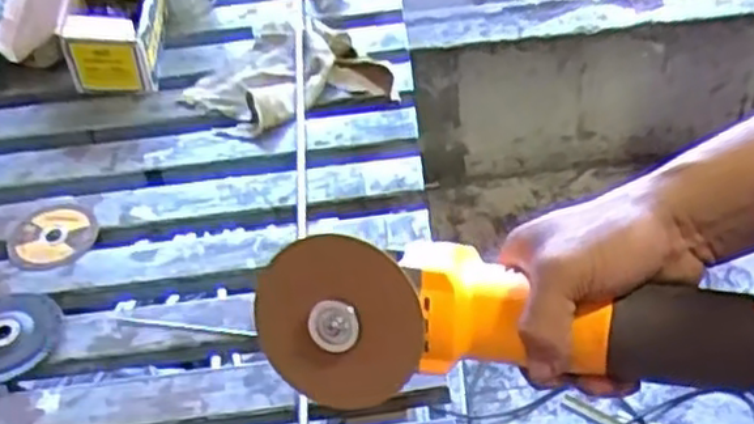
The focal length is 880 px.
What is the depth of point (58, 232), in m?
0.818
